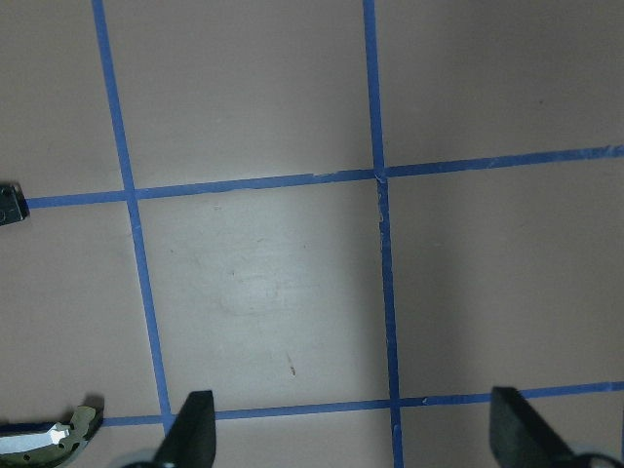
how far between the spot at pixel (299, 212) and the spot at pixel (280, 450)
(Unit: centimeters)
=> 26
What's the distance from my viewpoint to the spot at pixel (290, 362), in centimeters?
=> 46
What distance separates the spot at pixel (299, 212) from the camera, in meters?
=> 0.43
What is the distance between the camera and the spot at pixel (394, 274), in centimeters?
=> 44
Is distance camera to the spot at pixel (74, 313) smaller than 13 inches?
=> Nope.
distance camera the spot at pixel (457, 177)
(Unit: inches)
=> 17
